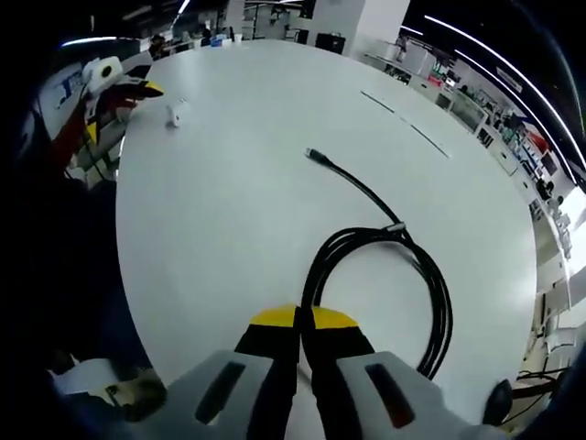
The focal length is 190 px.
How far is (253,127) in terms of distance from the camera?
0.840 feet

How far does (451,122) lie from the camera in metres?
0.570

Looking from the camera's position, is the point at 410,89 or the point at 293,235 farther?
the point at 410,89

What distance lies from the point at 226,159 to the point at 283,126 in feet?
0.365

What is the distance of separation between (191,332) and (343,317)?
0.364 feet

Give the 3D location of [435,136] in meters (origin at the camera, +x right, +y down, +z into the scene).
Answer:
(0.348, -0.233, 0.383)

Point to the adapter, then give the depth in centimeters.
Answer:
[176,112], 22.0 centimeters

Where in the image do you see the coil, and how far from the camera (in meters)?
(403, 247), 0.184 meters

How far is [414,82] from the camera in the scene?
1.477m

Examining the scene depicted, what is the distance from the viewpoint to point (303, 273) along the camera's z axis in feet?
0.508

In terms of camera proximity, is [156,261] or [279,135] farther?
[279,135]

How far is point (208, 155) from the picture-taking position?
213 mm

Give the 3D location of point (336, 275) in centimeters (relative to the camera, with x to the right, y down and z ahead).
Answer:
(2.9, 4.2, 15.8)

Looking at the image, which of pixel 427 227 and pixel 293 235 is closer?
pixel 293 235

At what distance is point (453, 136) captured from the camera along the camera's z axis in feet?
1.473

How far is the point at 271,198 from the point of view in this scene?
19.0 centimetres

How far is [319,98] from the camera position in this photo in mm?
357

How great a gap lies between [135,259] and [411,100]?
0.871 meters

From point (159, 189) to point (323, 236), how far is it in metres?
0.188
